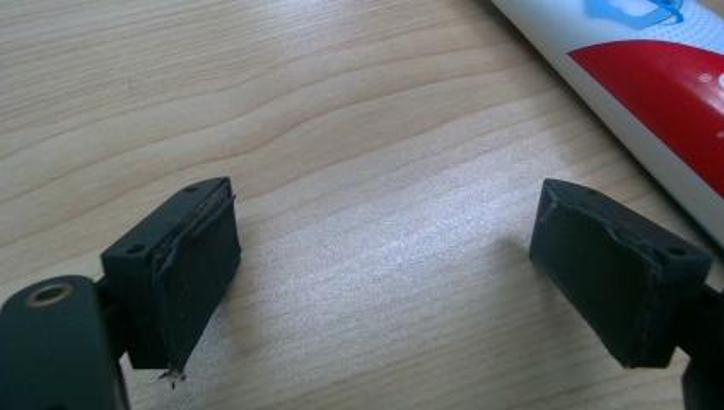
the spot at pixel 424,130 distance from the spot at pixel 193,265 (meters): 0.081
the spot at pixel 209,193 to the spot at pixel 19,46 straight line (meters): 0.119
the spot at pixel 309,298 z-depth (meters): 0.100
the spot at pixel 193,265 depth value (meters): 0.073
